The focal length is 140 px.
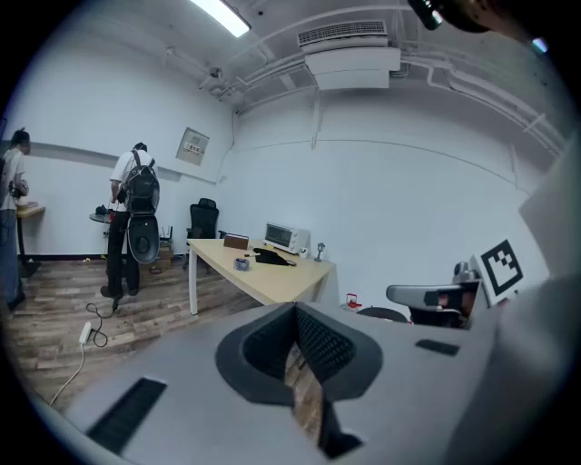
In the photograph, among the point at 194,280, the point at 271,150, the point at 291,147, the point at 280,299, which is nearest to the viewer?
the point at 280,299

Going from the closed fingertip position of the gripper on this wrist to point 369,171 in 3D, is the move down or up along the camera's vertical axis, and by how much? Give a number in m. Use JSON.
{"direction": "up", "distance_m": 0.683}

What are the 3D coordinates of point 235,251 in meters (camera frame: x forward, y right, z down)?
(1.046, -0.451, 0.150)

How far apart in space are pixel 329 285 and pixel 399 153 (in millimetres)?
1574

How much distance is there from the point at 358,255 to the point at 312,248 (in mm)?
489

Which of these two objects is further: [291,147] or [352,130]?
[291,147]

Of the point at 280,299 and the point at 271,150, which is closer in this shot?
the point at 280,299

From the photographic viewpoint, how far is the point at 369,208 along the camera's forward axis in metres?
1.229

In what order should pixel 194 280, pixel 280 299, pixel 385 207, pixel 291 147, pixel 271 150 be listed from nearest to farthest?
pixel 280 299
pixel 194 280
pixel 385 207
pixel 291 147
pixel 271 150

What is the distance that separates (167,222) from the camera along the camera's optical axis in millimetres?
1827

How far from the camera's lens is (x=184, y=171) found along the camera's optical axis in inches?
72.52

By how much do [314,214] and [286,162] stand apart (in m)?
0.847

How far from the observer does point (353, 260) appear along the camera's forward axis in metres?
1.289

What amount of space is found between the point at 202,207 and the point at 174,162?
905 mm

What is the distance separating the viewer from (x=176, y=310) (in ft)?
3.327

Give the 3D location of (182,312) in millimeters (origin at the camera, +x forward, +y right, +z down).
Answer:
(1021, -1072, 794)

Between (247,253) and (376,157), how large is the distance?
5.129ft

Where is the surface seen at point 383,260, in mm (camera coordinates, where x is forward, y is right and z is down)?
(1147, 872, 265)

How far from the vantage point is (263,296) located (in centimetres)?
55.2

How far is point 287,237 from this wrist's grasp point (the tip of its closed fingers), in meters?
1.260

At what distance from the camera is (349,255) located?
1.308 m

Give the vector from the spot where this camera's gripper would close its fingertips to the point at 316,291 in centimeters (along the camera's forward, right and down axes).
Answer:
(130.6, 26.0, 59.0)

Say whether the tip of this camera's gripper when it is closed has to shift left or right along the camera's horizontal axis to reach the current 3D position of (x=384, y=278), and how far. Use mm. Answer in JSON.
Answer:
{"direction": "right", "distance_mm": 880}

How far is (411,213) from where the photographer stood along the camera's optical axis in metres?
1.031

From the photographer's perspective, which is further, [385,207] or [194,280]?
[385,207]

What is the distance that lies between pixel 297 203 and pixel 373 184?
867 mm

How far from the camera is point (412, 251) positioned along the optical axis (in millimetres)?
1016
